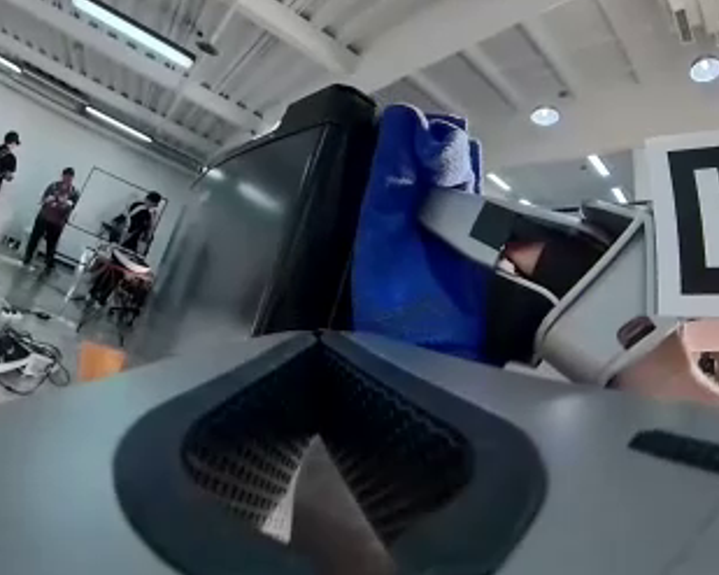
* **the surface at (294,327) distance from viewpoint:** 19 centimetres.
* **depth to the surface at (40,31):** 245 centimetres.
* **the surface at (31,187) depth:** 359 centimetres.
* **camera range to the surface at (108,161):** 396 centimetres.
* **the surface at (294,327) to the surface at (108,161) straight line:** 535 centimetres.
